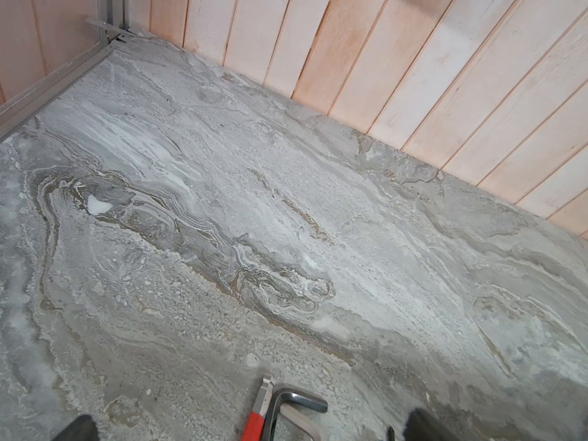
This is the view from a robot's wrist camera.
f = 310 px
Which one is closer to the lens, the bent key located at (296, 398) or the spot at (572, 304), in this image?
bent key located at (296, 398)

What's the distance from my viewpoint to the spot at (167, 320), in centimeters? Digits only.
22.5

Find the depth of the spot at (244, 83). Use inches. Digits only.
18.8

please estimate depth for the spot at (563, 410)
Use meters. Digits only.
0.336

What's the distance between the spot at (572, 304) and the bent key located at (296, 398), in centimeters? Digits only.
42.8

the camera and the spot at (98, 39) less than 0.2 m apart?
No

